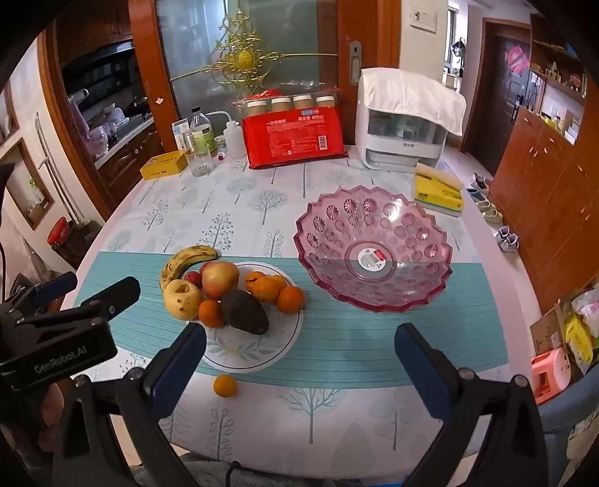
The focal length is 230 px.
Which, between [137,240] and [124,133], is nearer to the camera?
[137,240]

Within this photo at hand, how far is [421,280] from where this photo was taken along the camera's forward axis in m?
0.342

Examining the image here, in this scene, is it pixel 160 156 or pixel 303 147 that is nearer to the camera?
pixel 303 147

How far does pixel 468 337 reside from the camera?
295mm

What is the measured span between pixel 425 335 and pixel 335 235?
249 mm

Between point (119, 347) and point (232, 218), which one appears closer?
point (119, 347)

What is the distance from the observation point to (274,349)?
0.318 m

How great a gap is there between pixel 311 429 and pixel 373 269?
0.942 ft

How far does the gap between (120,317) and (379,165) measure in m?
0.765

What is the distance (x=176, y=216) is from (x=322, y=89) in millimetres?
615

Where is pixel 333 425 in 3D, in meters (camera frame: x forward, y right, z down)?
(0.236, 0.046, 0.246)

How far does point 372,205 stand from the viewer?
17.89 inches

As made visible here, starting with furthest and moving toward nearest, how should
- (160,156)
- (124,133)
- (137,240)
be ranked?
1. (124,133)
2. (160,156)
3. (137,240)

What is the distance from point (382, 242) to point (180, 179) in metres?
0.639

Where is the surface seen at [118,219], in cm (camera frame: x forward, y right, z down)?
(56.4, -57.9, -8.7)

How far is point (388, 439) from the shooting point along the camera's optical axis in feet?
0.692

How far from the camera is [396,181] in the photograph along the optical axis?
0.590 metres

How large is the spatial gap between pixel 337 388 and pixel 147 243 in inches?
20.58

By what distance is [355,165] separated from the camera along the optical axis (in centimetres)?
64.5

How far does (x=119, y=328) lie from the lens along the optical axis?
0.333m

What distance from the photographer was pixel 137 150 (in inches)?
53.73

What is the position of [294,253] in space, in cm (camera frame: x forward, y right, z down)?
(43.8, -0.9, 1.8)

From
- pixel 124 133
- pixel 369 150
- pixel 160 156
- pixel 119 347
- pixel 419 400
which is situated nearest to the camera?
pixel 419 400
